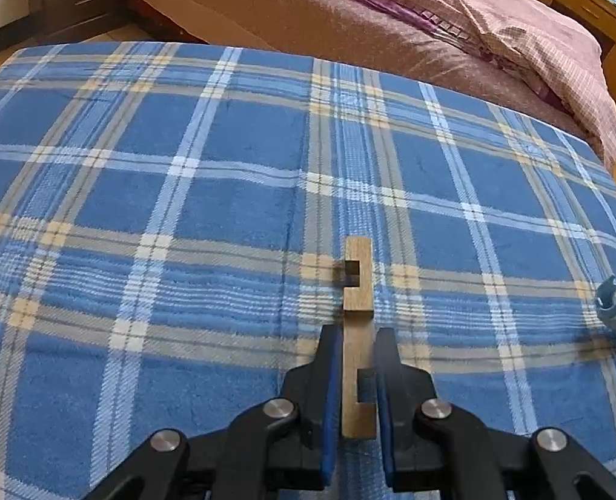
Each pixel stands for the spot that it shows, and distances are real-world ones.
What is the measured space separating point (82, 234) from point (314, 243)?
0.10 m

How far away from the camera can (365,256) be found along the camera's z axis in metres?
0.14

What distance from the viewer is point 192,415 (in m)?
0.11

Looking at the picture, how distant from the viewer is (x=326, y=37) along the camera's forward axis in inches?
31.03

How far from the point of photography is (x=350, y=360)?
11.6cm

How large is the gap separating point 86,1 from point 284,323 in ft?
5.61

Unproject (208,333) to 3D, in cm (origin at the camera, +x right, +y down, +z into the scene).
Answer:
(-3.5, 2.9, 12.5)

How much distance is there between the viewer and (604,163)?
551 millimetres

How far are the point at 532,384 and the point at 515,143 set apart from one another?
0.20 meters

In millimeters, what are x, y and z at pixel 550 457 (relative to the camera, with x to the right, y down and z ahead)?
(46, 42, 53)

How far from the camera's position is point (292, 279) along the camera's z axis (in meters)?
0.14

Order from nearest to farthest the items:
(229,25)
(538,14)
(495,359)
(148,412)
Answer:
(148,412)
(495,359)
(229,25)
(538,14)

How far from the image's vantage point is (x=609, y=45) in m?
1.78

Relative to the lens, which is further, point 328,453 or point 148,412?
point 148,412

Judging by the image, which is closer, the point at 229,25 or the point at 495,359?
the point at 495,359

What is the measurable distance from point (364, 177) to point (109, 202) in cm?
12.5

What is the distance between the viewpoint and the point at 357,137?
0.21 meters

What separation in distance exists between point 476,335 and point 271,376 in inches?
3.38

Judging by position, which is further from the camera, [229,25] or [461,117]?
[229,25]

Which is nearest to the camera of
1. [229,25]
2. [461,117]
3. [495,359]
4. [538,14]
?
[495,359]

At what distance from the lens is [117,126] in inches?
6.94

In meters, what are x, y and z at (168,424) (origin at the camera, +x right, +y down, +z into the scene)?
(-0.046, 0.055, 0.103)

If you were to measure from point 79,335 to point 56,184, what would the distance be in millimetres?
79
